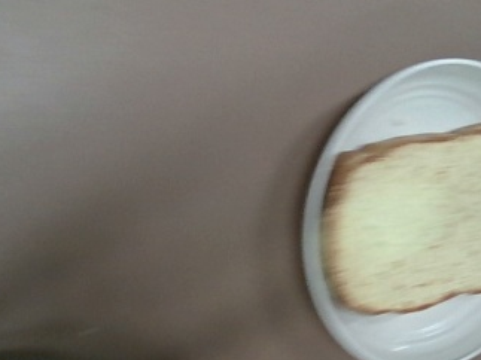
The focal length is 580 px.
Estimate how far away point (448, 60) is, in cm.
35.0
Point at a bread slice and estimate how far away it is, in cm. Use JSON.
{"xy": [416, 204], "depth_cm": 36.8}
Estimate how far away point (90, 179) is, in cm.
30.1
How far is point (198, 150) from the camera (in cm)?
32.1
